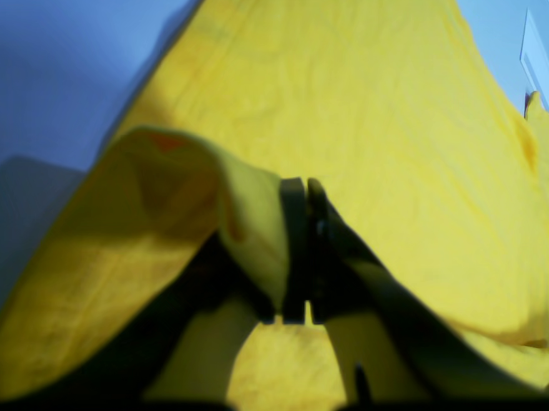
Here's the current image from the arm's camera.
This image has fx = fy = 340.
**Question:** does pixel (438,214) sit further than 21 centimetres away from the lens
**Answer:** yes

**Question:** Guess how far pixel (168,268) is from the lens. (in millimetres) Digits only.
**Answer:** 130

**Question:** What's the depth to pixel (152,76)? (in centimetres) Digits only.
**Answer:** 14

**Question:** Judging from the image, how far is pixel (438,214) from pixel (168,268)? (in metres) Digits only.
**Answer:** 0.22

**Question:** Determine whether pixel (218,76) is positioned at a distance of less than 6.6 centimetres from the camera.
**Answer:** no

